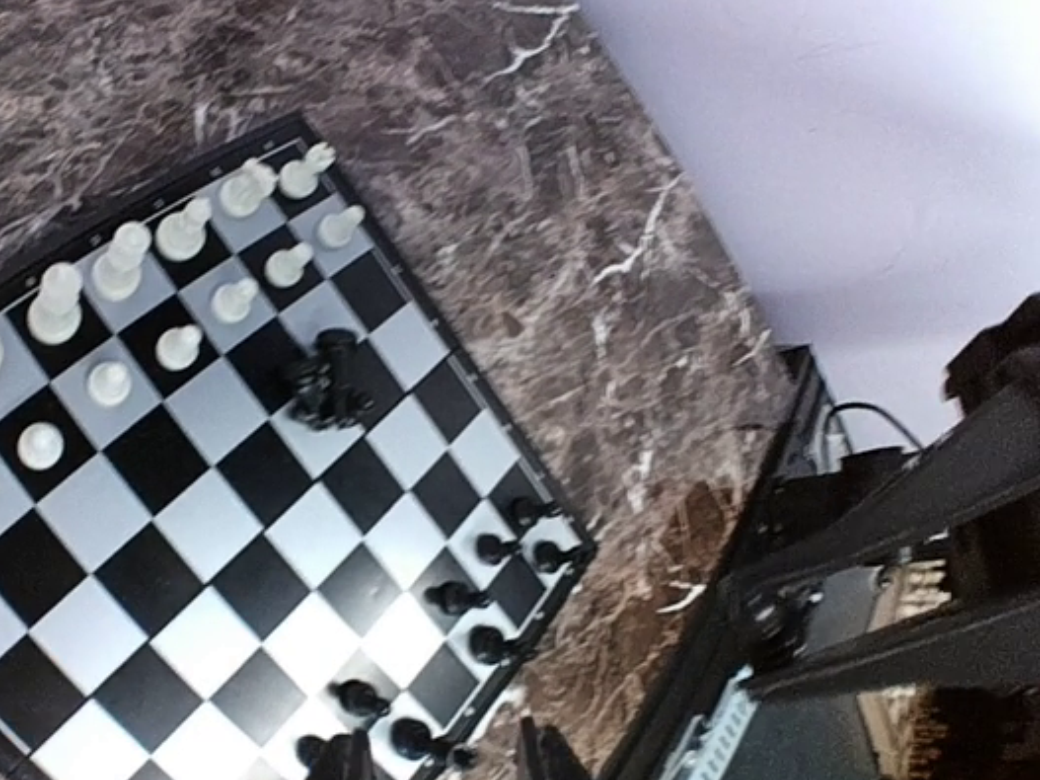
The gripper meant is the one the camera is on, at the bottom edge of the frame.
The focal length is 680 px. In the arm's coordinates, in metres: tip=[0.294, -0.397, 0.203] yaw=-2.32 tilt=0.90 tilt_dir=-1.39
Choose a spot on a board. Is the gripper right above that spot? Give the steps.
Board: pixel (137, 630)
Spot straight below the gripper: (165, 646)
Error right in the picture ≈ -0.010 m
Error up in the picture ≈ 0.005 m
Picture right, in the arm's axes = (cos(yaw), sin(yaw)) = (cos(-2.32), sin(-2.32)) = (-0.681, -0.732)
Picture up, in the arm's axes = (-sin(yaw), cos(yaw)) = (0.732, -0.681)
Move = error right · picture right + error up · picture up = -0.010 · (-0.681, -0.732) + 0.005 · (0.732, -0.681) = (0.010, 0.004) m
New position = tip + move = (0.294, -0.397) + (0.010, 0.004) = (0.304, -0.393) m
Length of the move = √(0.010² + 0.004²) = 0.011 m
Lined up (within 0.02 m)? 0.011 < 0.02, so yes
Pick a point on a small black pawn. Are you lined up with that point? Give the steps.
Small black pawn: pixel (452, 597)
Spot straight below the gripper: (165, 646)
Error right in the picture ≈ 0.128 m
Error up in the picture ≈ 0.018 m
Picture right, in the arm's axes = (cos(yaw), sin(yaw)) = (cos(-2.32), sin(-2.32)) = (-0.681, -0.732)
Picture up, in the arm's axes = (-sin(yaw), cos(yaw)) = (0.732, -0.681)
Move = error right · picture right + error up · picture up = 0.128 · (-0.681, -0.732) + 0.018 · (0.732, -0.681) = (-0.074, -0.106) m
New position = tip + move = (0.294, -0.397) + (-0.074, -0.106) = (0.220, -0.503) m
Length of the move = √((-0.074)² + (-0.106)²) = 0.129 m
Lined up (within 0.02 m)? 0.129 ≥ 0.02, so no
